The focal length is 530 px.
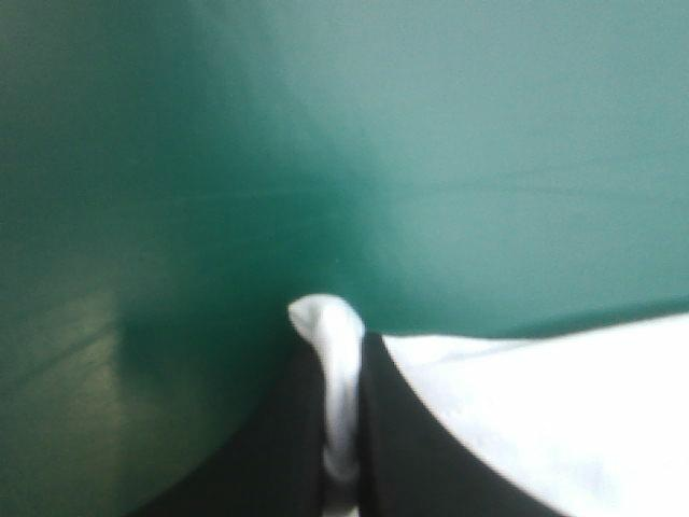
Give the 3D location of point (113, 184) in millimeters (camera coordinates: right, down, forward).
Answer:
(-50, -10, 118)

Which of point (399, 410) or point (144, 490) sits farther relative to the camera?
point (144, 490)

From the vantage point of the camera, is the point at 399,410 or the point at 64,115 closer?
the point at 399,410

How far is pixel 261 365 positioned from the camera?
0.12 m

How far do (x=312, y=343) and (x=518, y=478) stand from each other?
5.8 cm

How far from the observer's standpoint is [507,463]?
0.12 metres

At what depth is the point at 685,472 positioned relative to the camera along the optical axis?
0.407 ft

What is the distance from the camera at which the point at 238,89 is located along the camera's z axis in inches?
4.61

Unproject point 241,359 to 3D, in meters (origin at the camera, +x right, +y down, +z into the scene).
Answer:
(-0.023, 0.029, 0.122)

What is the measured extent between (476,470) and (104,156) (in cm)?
9.7

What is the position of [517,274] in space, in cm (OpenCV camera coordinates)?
(4.0, 0.9, 12.0)

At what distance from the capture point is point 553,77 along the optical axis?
0.385 ft

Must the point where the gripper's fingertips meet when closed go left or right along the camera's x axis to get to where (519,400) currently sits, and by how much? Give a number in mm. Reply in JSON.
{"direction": "right", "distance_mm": 39}

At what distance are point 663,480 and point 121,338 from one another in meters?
0.13

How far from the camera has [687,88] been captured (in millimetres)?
117

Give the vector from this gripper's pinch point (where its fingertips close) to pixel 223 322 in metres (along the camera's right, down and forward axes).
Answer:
(-0.028, -0.011, 0.001)

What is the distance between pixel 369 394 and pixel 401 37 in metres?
0.07

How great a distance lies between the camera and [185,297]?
121 mm

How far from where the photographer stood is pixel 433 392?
0.12 metres

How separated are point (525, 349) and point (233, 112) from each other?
8.4 cm

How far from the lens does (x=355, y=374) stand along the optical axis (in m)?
0.10

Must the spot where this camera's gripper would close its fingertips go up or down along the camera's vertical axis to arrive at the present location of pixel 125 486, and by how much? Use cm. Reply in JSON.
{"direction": "down", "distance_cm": 2.8}

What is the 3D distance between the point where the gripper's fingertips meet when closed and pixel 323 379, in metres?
0.03

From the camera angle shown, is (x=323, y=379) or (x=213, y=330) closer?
(x=323, y=379)

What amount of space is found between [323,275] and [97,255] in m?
0.05
